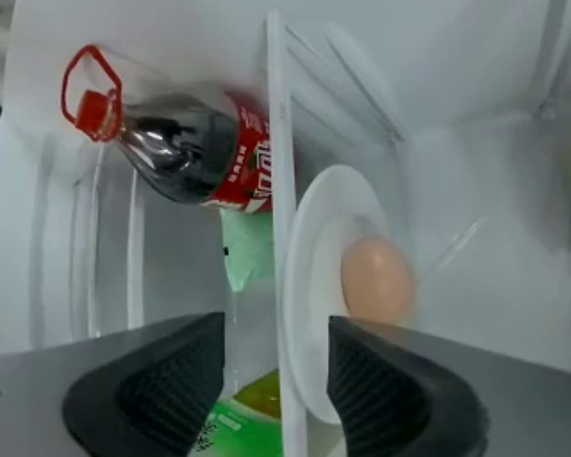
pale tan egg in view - Y
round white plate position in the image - [318, 245]
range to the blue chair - no blue chair in view
